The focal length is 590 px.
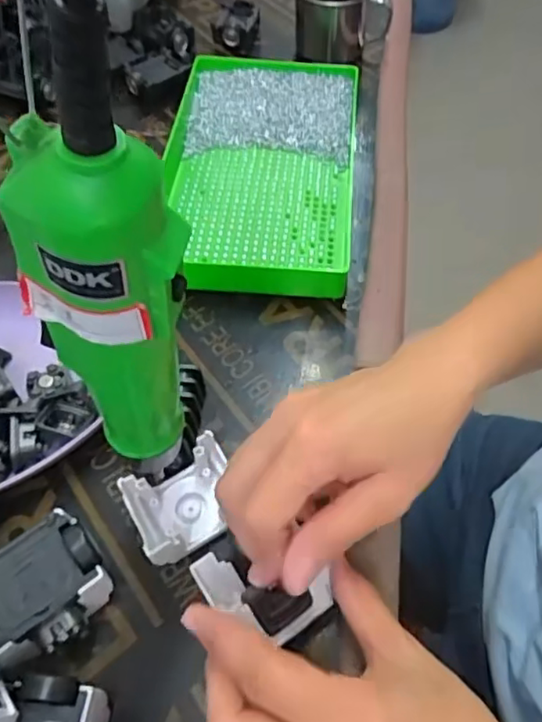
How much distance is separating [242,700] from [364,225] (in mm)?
329

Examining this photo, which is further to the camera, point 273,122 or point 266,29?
point 266,29

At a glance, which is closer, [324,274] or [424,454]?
[424,454]

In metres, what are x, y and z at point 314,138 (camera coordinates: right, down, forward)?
(0.039, -0.192, 0.487)

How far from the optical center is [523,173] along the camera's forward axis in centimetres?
169.7

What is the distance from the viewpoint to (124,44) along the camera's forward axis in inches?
22.01

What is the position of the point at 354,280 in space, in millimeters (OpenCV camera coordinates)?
(63, -61, 429)

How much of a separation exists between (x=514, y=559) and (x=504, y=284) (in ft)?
0.68

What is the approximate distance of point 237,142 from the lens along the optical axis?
49.1 cm

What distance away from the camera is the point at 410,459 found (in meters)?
0.26

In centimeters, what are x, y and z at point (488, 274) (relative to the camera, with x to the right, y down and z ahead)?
(66.7, -26.9, 172.3)

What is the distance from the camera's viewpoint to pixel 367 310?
415mm

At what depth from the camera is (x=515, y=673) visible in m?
0.38

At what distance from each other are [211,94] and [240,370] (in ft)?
0.89

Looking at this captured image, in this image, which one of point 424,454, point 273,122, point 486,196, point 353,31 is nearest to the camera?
point 424,454

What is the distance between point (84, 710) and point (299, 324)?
0.24m

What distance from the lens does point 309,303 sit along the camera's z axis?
42.1 cm

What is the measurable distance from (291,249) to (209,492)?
18.3cm

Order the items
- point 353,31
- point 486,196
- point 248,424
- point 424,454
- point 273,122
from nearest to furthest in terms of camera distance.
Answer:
1. point 424,454
2. point 248,424
3. point 273,122
4. point 353,31
5. point 486,196

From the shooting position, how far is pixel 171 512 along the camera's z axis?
0.35 metres

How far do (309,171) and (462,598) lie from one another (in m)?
0.36

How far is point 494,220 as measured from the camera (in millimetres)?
1710

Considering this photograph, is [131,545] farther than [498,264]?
No
